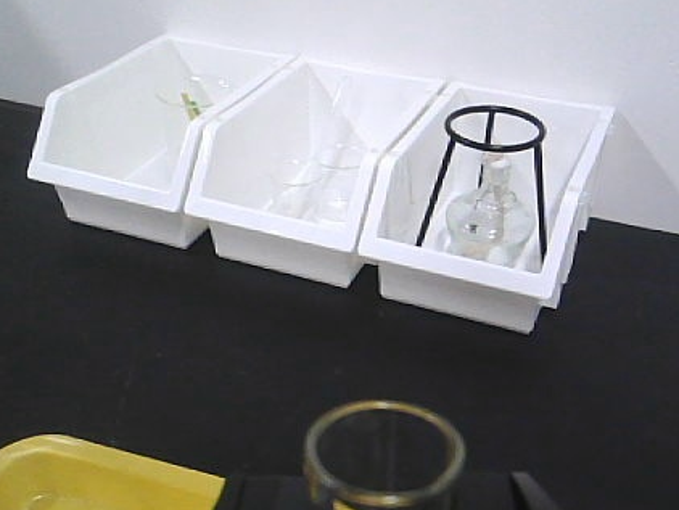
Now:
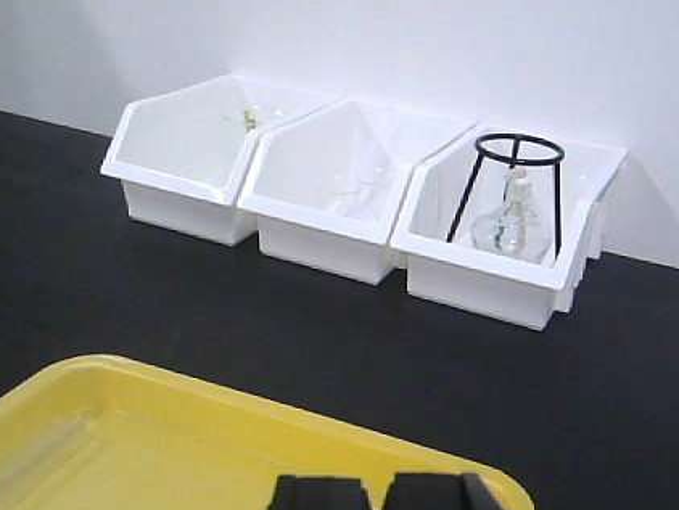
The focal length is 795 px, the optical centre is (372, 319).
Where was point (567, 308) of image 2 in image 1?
[555, 303]
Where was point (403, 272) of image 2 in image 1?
[374, 270]
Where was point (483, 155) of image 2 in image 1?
[455, 140]
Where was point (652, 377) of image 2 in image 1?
[650, 385]
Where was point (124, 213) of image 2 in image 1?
[60, 214]
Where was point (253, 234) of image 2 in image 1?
[205, 232]
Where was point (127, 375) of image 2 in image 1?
[76, 460]
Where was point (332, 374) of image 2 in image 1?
[304, 416]
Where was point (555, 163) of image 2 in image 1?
[536, 145]
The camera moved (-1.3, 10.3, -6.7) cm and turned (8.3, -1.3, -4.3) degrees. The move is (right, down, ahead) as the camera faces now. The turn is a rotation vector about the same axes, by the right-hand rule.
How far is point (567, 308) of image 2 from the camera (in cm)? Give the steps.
In image 1: (555, 303)
Lens distortion: small
Without the rotation = (555, 303) rotated by (-8.3, 1.3, 4.3) degrees = (572, 434)
Parallax in y = 434 − 308 = 126 px
Pixels from centre = 434 − 319 = 115 px
Depth = (focal length × move down − pixels from centre × move ahead) ÷ parallax = (795 × 10.3 − 115 × (-6.7)) ÷ 126 = (8188.5 − (-770.5)) ÷ 126 = 8959 ÷ 126 = 71.1 cm
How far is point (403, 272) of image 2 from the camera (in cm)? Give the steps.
In image 1: (374, 270)
Lens distortion: small
Without the rotation = (374, 270) rotated by (-8.3, 1.3, 4.3) degrees = (391, 386)
Parallax in y = 386 − 272 = 114 px
Pixels from centre = 386 − 319 = 67 px
Depth = (focal length × move down − pixels from centre × move ahead) ÷ parallax = (795 × 10.3 − 67 × (-6.7)) ÷ 114 = (8188.5 − (-448.9)) ÷ 114 = 8637.4 ÷ 114 = 75.8 cm
